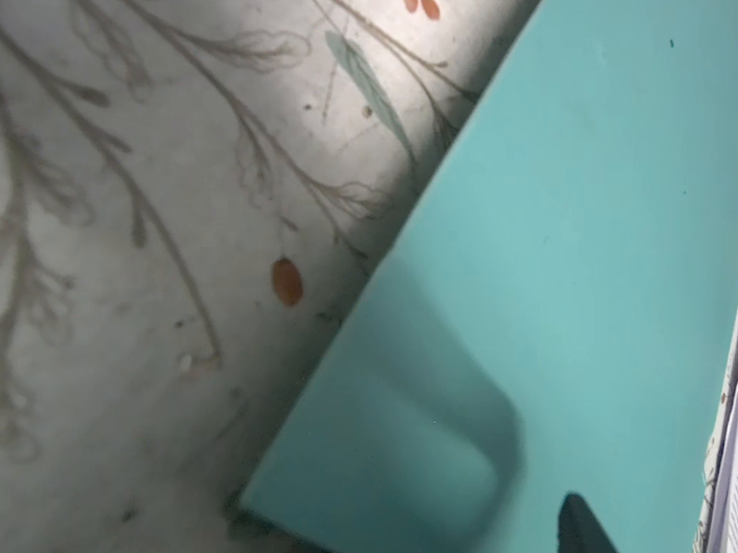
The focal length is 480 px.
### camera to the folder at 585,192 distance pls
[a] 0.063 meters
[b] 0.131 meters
b

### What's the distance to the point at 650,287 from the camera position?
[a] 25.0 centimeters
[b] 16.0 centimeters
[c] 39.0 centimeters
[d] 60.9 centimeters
b

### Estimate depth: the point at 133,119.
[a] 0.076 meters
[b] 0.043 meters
a

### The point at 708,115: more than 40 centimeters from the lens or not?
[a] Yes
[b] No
b

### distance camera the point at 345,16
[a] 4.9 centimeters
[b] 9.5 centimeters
b

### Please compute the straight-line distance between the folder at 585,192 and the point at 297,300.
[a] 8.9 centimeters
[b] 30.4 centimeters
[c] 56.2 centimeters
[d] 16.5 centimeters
a

